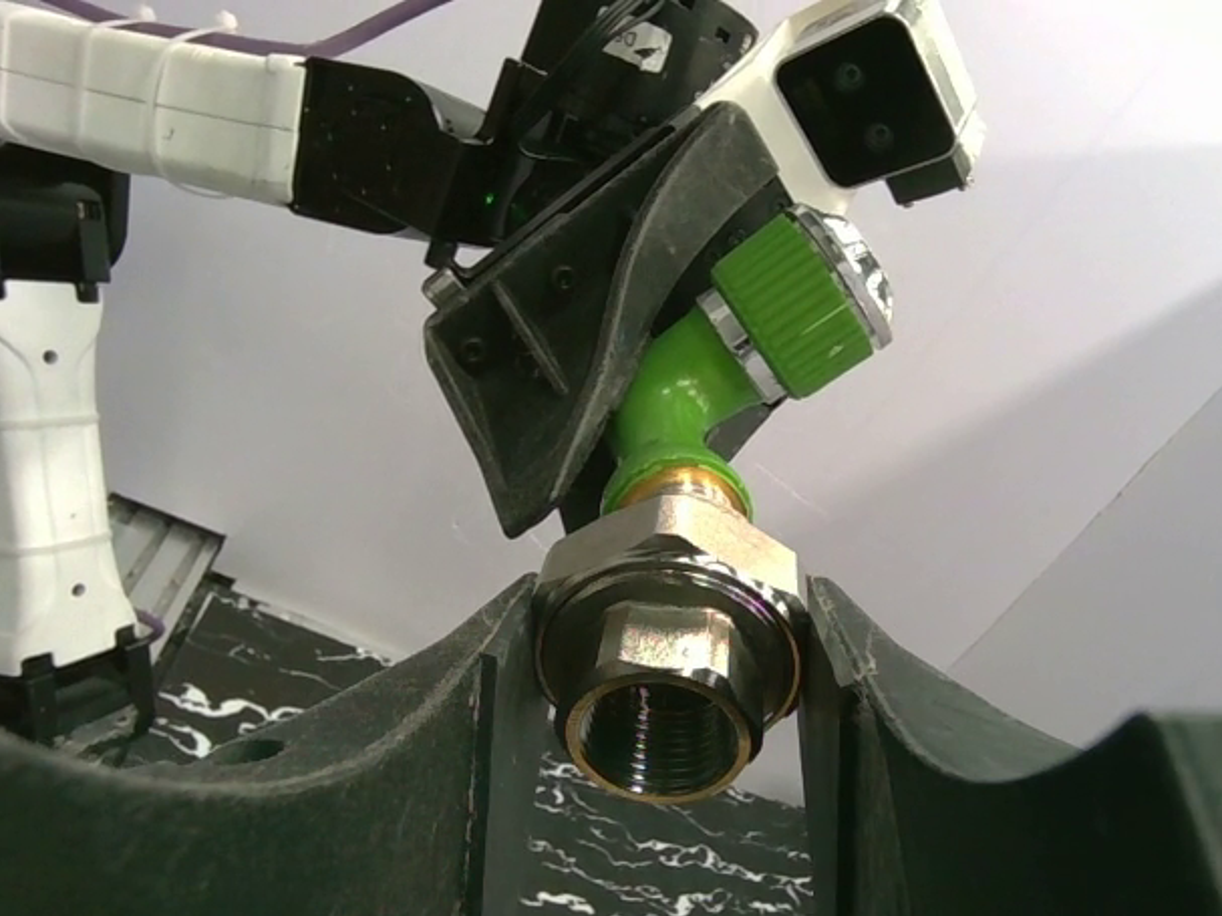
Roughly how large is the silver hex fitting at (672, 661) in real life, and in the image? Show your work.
Actual size ≈ 4.4 cm
Edge pixels: (672, 494), (672, 802)
Apparent size = 802 − 494 = 308 px
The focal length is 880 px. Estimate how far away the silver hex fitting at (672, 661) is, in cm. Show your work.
Depth = focal length × actual size ÷ apparent size = 880 × 4.4 ÷ 308 = 12.6 cm
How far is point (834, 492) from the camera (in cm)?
86.2
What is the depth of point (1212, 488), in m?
0.836
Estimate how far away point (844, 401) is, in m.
0.814
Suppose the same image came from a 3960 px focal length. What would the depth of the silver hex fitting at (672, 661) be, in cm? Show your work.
Depth = focal length × actual size ÷ apparent size = 3960 × 4.4 ÷ 308 = 56.6 cm
